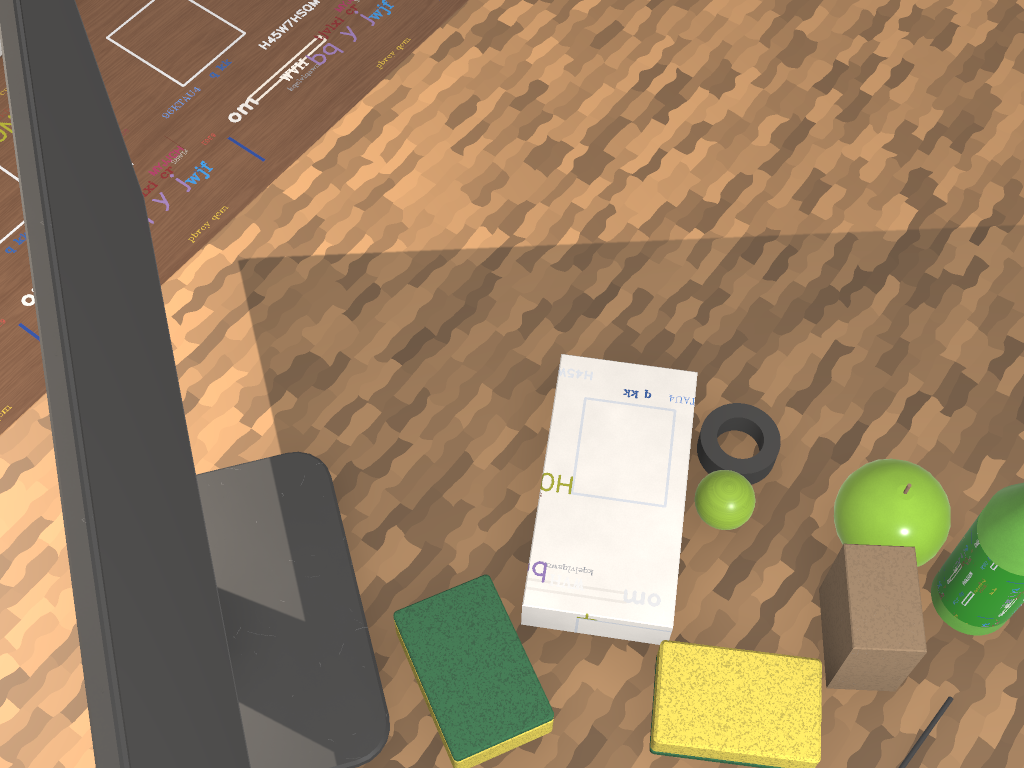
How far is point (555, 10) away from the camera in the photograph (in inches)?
45.83

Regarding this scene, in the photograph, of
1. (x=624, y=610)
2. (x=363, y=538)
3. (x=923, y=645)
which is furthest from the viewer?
(x=363, y=538)

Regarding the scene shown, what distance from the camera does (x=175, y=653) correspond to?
1.852 ft

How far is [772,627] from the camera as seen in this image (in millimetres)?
890

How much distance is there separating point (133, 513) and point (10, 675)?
391 millimetres

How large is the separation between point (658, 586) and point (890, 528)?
149 mm

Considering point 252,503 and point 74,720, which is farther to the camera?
point 252,503

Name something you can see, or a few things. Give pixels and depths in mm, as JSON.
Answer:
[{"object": "sponge", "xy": [473, 672], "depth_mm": 839}, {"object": "box", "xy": [871, 617], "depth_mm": 815}]

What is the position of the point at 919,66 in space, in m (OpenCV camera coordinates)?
(0.336, -0.262, 1.137)

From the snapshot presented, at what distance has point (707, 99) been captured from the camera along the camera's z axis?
3.662 feet

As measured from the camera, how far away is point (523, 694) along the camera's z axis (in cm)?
83.3

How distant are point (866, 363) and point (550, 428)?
0.243m

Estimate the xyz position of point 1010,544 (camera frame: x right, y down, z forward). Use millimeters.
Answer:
(285, 92, 788)

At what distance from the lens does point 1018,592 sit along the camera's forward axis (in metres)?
0.825

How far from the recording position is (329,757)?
32.84 inches

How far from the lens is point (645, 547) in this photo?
2.886 ft

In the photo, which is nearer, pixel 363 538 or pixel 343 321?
pixel 363 538

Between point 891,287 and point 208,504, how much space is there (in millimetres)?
519
